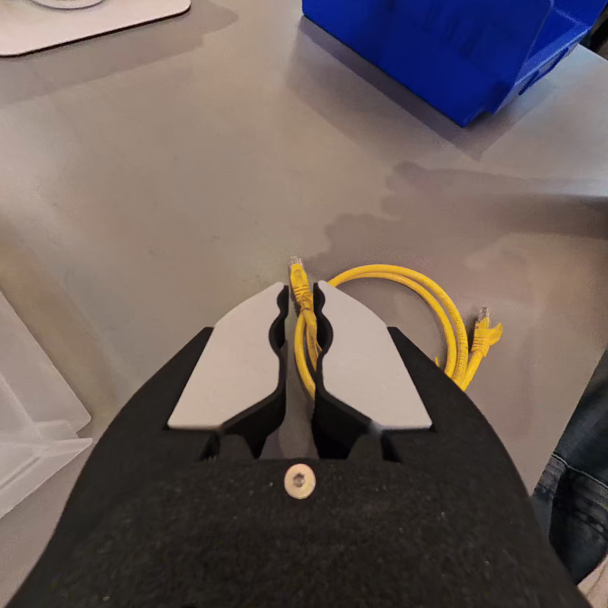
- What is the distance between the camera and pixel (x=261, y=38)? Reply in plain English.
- Seen from the camera, pixel (x=261, y=38) lies at a depth of 306 mm.
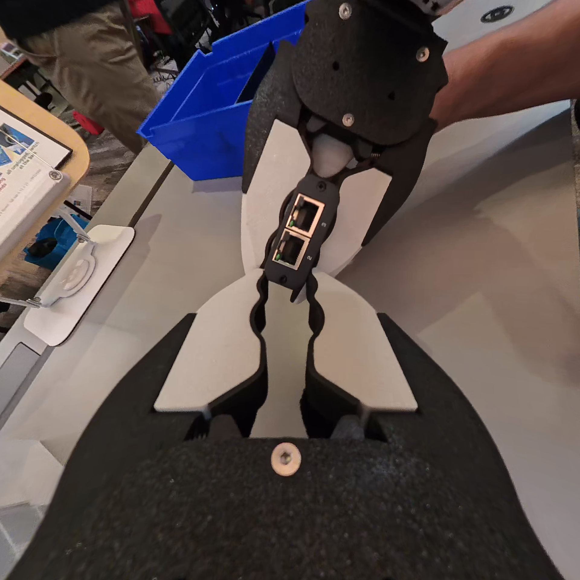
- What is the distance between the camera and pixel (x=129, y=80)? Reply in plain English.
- Seen from the camera, pixel (x=129, y=80) lies at a depth of 1101 mm.
